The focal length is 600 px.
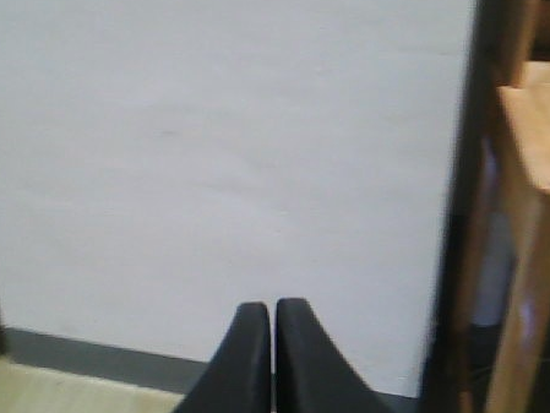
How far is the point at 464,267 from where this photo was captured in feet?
4.050

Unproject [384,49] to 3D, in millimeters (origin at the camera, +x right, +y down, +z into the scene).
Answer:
(155, -223, 861)

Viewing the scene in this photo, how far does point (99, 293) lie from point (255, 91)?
1.861 ft

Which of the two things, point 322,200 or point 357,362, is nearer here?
point 322,200

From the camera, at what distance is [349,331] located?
112.0cm

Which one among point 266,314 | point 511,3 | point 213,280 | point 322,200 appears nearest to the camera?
point 266,314

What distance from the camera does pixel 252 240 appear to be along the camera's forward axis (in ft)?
3.498

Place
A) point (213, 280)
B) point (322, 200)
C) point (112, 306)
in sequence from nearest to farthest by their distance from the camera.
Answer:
1. point (322, 200)
2. point (213, 280)
3. point (112, 306)

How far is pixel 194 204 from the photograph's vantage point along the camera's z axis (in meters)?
1.055

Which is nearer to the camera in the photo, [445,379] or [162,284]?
[162,284]

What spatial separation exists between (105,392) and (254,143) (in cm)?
71.3

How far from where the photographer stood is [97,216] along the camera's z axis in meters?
1.129

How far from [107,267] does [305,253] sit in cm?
40.7

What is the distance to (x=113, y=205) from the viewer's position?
1108 mm

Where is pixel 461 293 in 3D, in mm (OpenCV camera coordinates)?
(386, 180, 1274)

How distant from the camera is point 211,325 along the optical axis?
3.864ft

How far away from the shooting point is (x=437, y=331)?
133.5 cm

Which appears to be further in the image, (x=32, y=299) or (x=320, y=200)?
(x=32, y=299)

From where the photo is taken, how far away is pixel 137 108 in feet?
3.256

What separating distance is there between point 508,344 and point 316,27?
494 mm

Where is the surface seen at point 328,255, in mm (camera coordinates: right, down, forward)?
(93, 85, 1049)

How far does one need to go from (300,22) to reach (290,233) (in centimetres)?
35.8

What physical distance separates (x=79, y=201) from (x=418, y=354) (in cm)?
68.7
